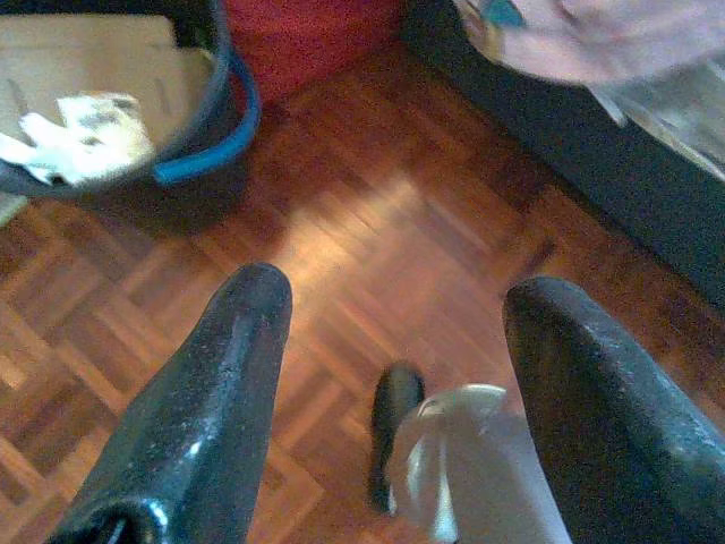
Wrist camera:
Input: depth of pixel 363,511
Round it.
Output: Estimated at 64 centimetres.
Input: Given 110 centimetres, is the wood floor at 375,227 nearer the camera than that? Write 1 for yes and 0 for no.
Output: 1
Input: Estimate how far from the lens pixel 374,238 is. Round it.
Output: I'd say 71 centimetres.
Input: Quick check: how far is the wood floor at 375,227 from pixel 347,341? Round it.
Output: I'd say 18 centimetres.
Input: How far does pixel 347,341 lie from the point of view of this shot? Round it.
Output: Somewhere near 68 centimetres.
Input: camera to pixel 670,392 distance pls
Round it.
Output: The camera is 6 centimetres from pixel 670,392.
